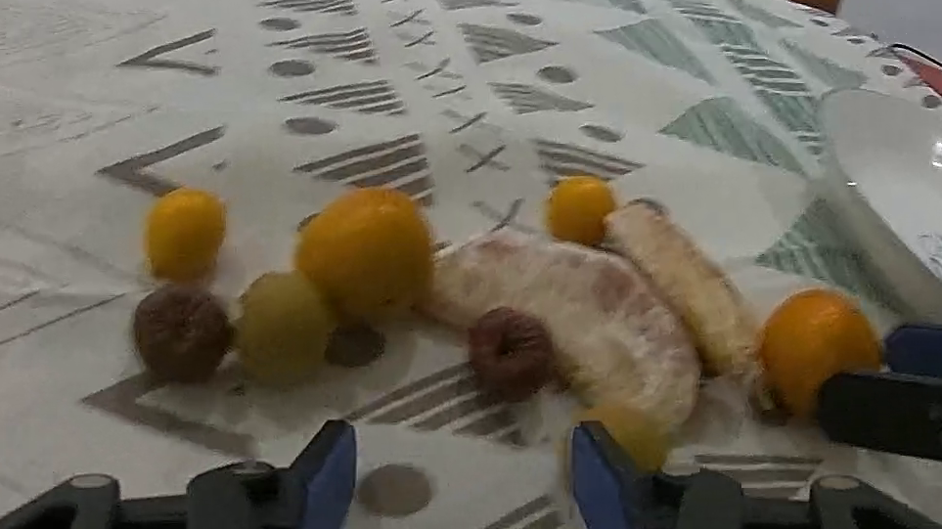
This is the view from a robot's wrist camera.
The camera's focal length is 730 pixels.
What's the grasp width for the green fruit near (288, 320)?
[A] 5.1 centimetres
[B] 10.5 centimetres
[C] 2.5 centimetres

[C]

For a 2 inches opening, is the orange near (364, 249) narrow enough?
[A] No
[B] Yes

[B]

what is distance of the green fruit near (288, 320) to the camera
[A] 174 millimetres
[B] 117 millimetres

[A]

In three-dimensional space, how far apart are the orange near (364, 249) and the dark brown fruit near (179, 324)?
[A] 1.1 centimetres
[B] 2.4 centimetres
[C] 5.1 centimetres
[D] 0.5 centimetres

[C]

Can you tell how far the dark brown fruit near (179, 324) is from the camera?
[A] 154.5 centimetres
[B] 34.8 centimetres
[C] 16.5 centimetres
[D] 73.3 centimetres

[C]

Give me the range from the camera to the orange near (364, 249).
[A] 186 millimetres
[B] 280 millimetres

[A]

